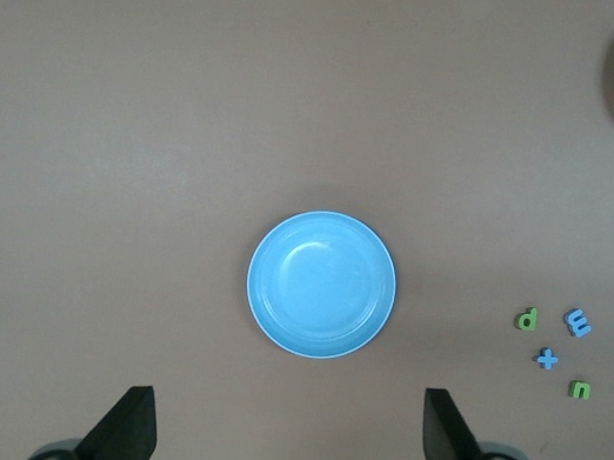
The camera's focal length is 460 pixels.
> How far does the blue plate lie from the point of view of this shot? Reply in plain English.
From the lens, the blue plate is about 632mm away.
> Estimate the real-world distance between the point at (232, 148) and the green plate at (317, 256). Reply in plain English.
This photo doesn't show any green plate.
